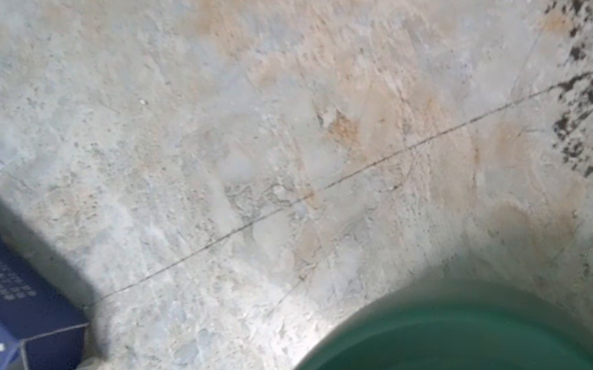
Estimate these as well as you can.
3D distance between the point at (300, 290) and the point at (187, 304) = 1.3 inches
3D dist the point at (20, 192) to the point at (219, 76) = 2.9 inches
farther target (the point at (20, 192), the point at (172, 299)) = The point at (20, 192)
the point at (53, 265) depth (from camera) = 6.5 inches
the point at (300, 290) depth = 5.0 inches
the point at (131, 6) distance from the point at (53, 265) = 2.9 inches
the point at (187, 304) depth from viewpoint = 5.6 inches
